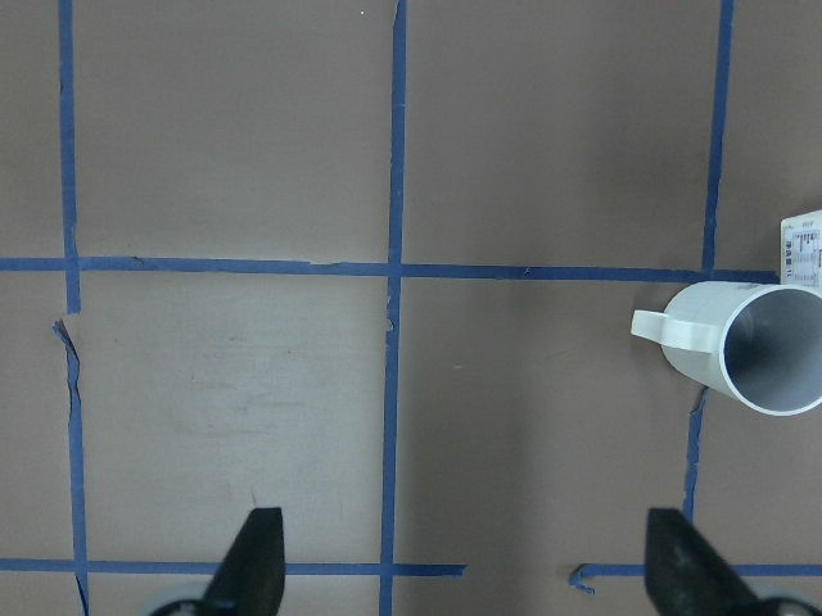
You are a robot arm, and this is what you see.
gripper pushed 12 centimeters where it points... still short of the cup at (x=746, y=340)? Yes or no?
Yes

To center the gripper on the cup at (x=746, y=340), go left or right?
Right

